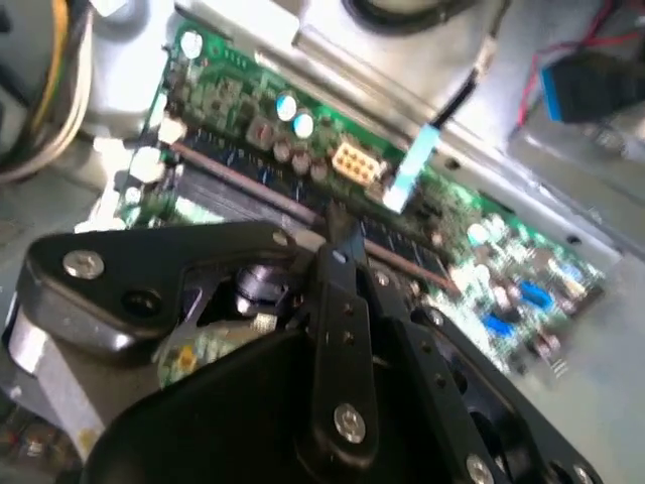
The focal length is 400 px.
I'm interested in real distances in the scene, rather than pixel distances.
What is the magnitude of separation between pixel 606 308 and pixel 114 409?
24.1cm

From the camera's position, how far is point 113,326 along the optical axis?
0.206ft

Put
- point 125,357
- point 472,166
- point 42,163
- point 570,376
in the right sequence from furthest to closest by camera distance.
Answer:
point 570,376
point 472,166
point 42,163
point 125,357

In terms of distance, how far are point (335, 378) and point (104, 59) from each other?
0.168 m

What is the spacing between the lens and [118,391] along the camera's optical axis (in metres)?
0.063

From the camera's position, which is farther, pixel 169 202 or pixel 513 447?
pixel 169 202

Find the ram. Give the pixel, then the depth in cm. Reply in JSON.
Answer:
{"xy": [252, 187], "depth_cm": 15.5}

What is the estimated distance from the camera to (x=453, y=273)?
194 millimetres

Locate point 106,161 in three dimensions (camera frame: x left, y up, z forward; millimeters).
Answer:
(102, 38, 187)

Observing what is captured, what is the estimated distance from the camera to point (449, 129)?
0.619ft

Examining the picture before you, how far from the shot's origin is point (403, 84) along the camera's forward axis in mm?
179

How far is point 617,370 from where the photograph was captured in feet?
0.642

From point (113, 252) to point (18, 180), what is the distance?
0.447ft

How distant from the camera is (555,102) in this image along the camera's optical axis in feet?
0.477

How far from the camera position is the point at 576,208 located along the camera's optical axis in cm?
14.4

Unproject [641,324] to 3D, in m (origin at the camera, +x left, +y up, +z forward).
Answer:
(-0.158, -0.041, 0.195)

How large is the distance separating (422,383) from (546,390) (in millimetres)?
190

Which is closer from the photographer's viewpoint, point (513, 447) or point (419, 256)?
point (513, 447)
